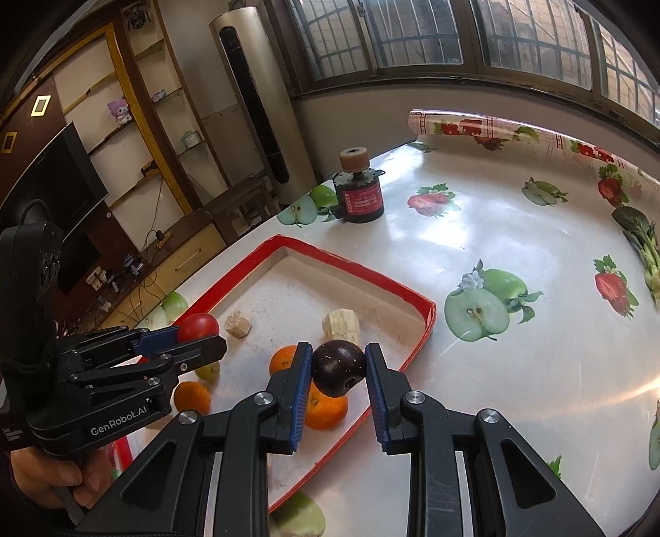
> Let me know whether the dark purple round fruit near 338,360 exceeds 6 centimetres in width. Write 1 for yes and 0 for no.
0
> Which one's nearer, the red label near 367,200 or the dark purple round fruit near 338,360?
the dark purple round fruit
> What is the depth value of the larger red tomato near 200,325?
around 15.9 centimetres
